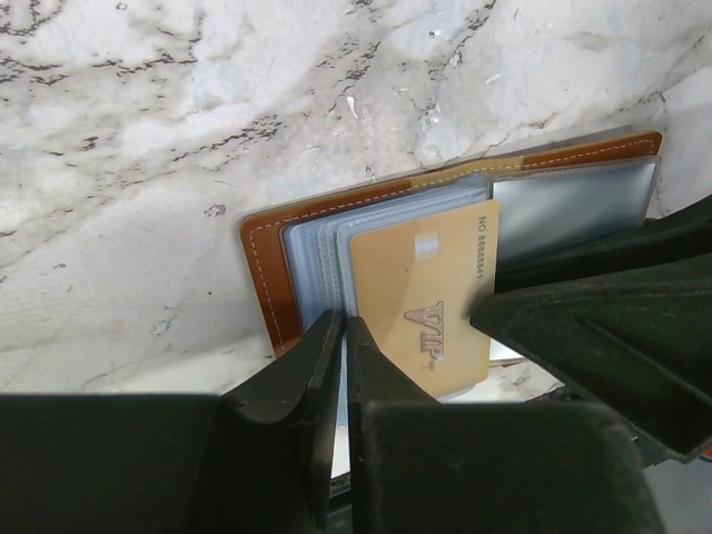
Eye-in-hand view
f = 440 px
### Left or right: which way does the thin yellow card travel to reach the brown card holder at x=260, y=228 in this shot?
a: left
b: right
a: left

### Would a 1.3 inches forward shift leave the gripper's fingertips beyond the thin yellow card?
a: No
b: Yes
b: Yes

